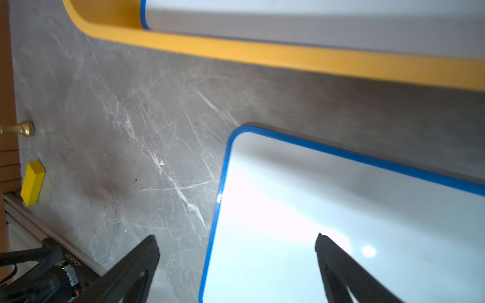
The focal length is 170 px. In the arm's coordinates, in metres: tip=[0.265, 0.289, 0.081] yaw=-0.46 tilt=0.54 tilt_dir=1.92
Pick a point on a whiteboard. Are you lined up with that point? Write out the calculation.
Whiteboard: pixel (401, 216)
Spot straight below the gripper: (268, 200)
Error right in the picture: about 0.095 m
Error up in the picture: about 0.004 m
Picture right, in the arm's axes = (cos(yaw), sin(yaw)) = (cos(-0.46), sin(-0.46)) = (0.896, -0.444)
Picture up, in the arm's axes = (-sin(yaw), cos(yaw)) = (0.444, 0.896)
Move = error right * picture right + error up * picture up = 0.095 * (0.896, -0.444) + 0.004 * (0.444, 0.896) = (0.087, -0.039) m
Target = tip + move = (0.265, 0.289) + (0.087, -0.039) = (0.352, 0.250) m
Length of the move = sqrt(0.087^2 + (-0.039)^2) = 0.095 m
Lined up (within 0.02 m)? 0.095 >= 0.02, so no
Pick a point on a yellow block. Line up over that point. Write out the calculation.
Yellow block: pixel (36, 172)
Spot straight below the gripper: (268, 200)
Error right in the picture: about -0.432 m
Error up in the picture: about -0.014 m (measured in the arm's xy plane; from this camera angle, the point appears above the landing spot)
Picture right, in the arm's axes = (cos(yaw), sin(yaw)) = (cos(-0.46), sin(-0.46)) = (0.896, -0.444)
Picture up, in the arm's axes = (-sin(yaw), cos(yaw)) = (0.444, 0.896)
Move = error right * picture right + error up * picture up = -0.432 * (0.896, -0.444) + (-0.014) * (0.444, 0.896) = (-0.393, 0.179) m
Target = tip + move = (0.265, 0.289) + (-0.393, 0.179) = (-0.128, 0.468) m
Length of the move = sqrt((-0.393)^2 + 0.179^2) = 0.432 m
Lined up to begin with (within 0.02 m)? 0.432 >= 0.02, so no
